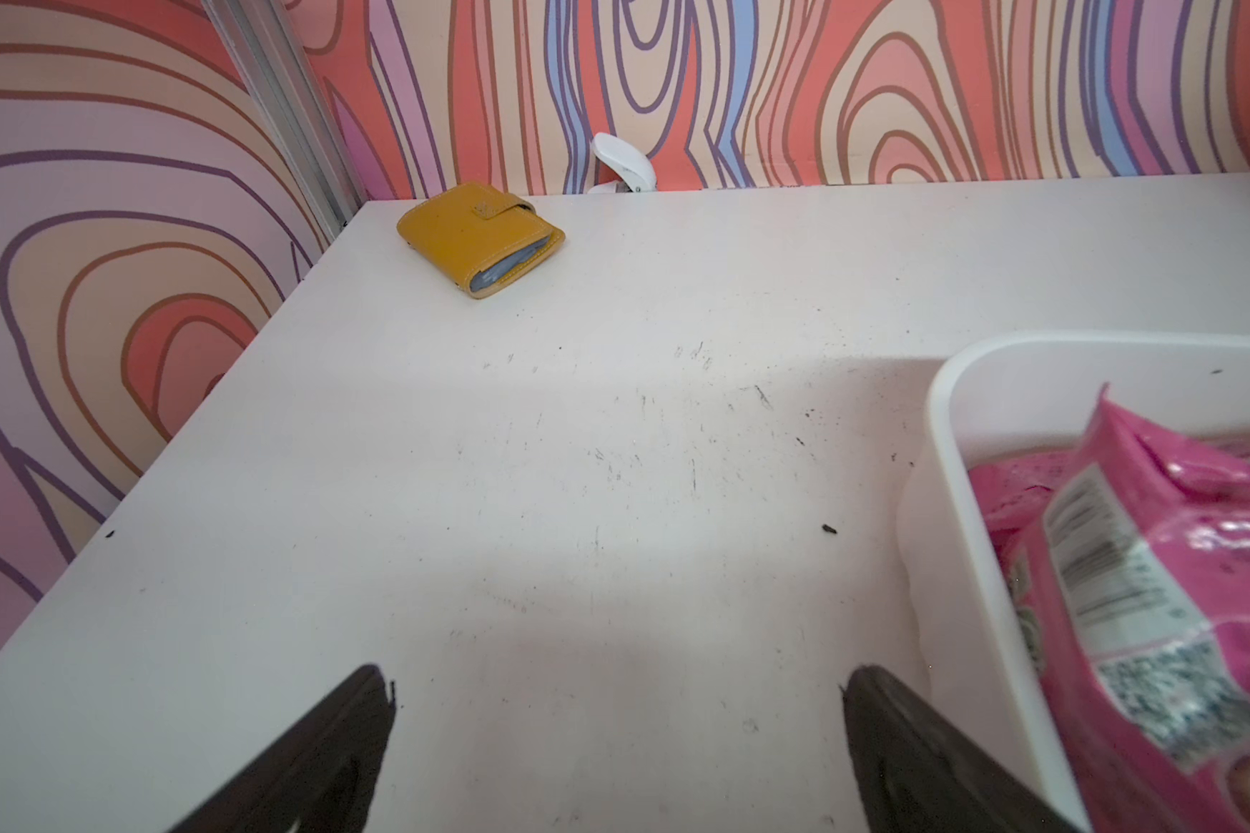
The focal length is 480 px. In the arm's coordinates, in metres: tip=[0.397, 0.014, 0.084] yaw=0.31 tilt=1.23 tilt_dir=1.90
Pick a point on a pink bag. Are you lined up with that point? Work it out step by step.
Pink bag: at (1149, 561)
Where the gripper would land if lowered vertically: (631, 770)
Error right in the picture: about 0.097 m
Error up in the picture: about 0.012 m
Picture right, in the arm's axes = (cos(yaw), sin(yaw)) = (cos(0.31), sin(0.31)) = (0.952, 0.305)
Picture up, in the arm's axes = (-sin(yaw), cos(yaw)) = (-0.305, 0.952)
Move = error right * picture right + error up * picture up = 0.097 * (0.952, 0.305) + 0.012 * (-0.305, 0.952) = (0.089, 0.041) m
Goal = tip + move = (0.397, 0.014) + (0.089, 0.041) = (0.486, 0.055) m
Length of the move = sqrt(0.089^2 + 0.041^2) = 0.098 m
Lined up (within 0.02 m)? 0.098 >= 0.02, so no
